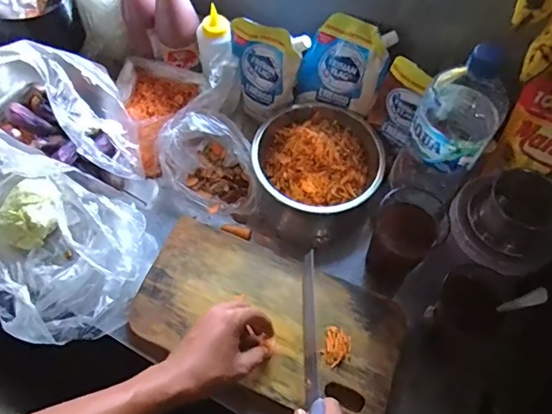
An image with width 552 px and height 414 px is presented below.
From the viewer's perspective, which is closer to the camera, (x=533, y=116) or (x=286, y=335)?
(x=533, y=116)

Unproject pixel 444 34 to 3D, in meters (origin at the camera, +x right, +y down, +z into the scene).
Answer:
(0.225, -0.232, 0.619)

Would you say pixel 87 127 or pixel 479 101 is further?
pixel 87 127

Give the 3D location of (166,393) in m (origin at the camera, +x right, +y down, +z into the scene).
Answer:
(-0.106, 0.181, 0.458)

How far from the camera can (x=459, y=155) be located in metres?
0.512

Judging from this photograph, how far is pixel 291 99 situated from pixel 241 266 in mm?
276

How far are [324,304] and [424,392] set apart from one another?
0.527 feet

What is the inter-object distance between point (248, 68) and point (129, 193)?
26.3 cm

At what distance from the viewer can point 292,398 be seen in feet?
1.870

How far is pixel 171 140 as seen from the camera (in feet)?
2.229

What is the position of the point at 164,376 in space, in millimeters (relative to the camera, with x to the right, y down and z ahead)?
(-111, 169, 470)

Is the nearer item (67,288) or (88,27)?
(67,288)

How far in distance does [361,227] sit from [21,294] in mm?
493

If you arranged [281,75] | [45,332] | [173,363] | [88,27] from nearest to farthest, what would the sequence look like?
[173,363] → [45,332] → [281,75] → [88,27]

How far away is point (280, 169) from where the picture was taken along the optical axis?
2.273ft

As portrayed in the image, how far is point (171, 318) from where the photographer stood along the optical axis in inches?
24.28

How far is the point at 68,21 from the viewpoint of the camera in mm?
761

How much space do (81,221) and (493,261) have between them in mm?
542

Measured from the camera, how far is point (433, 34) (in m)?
0.627

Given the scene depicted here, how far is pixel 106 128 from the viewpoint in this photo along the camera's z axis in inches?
26.12

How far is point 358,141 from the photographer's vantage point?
727 mm

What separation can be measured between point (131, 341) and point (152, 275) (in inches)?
3.66

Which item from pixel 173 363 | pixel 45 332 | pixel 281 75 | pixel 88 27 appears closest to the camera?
pixel 173 363
